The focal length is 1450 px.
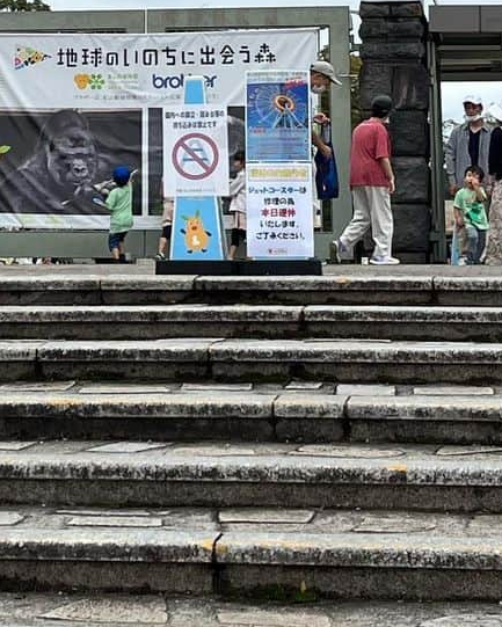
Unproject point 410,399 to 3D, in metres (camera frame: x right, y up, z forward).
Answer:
(0.68, -0.36, 6.30)

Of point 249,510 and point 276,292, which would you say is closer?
point 249,510

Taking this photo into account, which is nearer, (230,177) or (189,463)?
(189,463)

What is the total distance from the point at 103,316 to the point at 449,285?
1.96m

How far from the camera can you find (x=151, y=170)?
14.0 metres

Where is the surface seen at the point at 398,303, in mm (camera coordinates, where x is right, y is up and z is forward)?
(814, 63, 8114)

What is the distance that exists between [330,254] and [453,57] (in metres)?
3.89

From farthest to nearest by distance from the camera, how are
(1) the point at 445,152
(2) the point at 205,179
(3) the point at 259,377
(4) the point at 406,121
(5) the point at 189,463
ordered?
(1) the point at 445,152, (4) the point at 406,121, (2) the point at 205,179, (3) the point at 259,377, (5) the point at 189,463

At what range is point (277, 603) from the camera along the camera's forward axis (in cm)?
485

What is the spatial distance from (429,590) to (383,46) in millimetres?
9674

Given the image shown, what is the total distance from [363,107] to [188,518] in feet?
30.5

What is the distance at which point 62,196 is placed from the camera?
14.0 meters

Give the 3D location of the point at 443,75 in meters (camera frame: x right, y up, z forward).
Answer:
(2.40, 2.96, 17.99)

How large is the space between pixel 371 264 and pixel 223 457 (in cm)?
667

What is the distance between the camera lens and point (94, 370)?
6.99m

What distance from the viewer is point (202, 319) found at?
25.0 ft

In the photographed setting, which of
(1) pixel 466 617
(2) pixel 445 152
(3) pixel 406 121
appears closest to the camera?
(1) pixel 466 617

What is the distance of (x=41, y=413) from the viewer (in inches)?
246

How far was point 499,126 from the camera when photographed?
14812 mm

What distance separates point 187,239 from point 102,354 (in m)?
3.14

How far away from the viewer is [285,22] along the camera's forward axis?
13.6 metres

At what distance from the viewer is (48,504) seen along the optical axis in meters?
5.56

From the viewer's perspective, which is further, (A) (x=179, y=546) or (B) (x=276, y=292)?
(B) (x=276, y=292)
